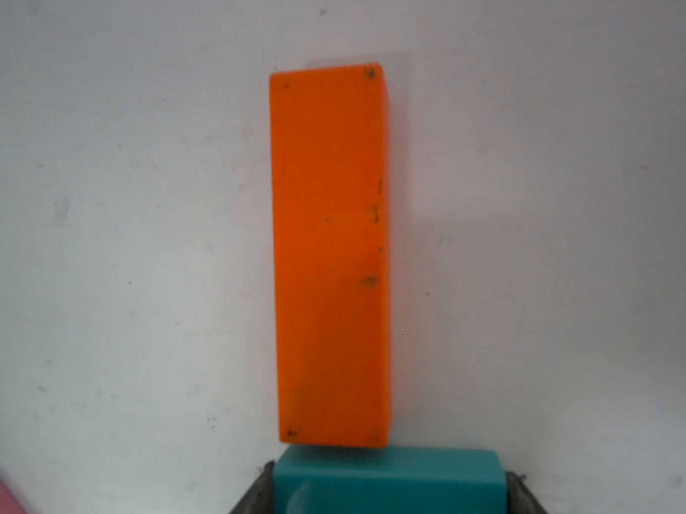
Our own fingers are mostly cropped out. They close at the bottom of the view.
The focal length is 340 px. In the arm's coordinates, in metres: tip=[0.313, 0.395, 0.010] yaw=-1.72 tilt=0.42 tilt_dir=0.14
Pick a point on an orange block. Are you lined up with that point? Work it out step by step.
Orange block: at (331, 256)
Spot straight below the gripper: (401, 490)
Offset right in the picture ≈ -0.016 m
Offset up in the picture ≈ 0.061 m
Picture right, in the arm's axes = (cos(yaw), sin(yaw)) = (cos(-1.72), sin(-1.72)) = (-0.149, -0.989)
Picture up, in the arm's axes = (-sin(yaw), cos(yaw)) = (0.989, -0.149)
Move = offset right · picture right + offset up · picture up = -0.016 · (-0.149, -0.989) + 0.061 · (0.989, -0.149) = (0.063, 0.007) m
Goal = tip + move = (0.313, 0.395) + (0.063, 0.007) = (0.376, 0.402) m
Length of the move = √(0.063² + 0.007²) = 0.063 m
Lined up (within 0.02 m)? 0.063 ≥ 0.02, so no
